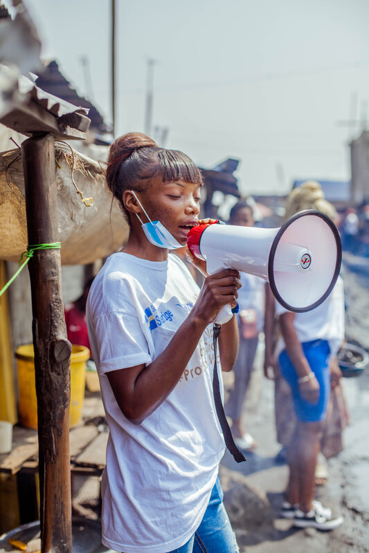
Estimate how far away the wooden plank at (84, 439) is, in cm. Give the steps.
Edges: (97, 428), (70, 456)
Real size ~ 22.2 cm
Apparent size = sqrt((97 - 70)**2 + (456 - 428)**2) = 39 px
Focal length ~ 430 px
Distance = focal length * real size / apparent size = 430 * 22.2 / 39 = 244.8 cm
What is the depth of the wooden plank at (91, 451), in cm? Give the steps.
Edges: (102, 432), (102, 468)
Real size ~ 19.0 cm
Apparent size = 468 - 432 = 36 px
Distance = focal length * real size / apparent size = 430 * 19.0 / 36 = 226.9 cm
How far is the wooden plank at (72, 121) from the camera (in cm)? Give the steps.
Edges: (57, 121), (90, 121)
Real size ~ 10.4 cm
Apparent size = 90 - 57 = 33 px
Distance = focal length * real size / apparent size = 430 * 10.4 / 33 = 135.5 cm
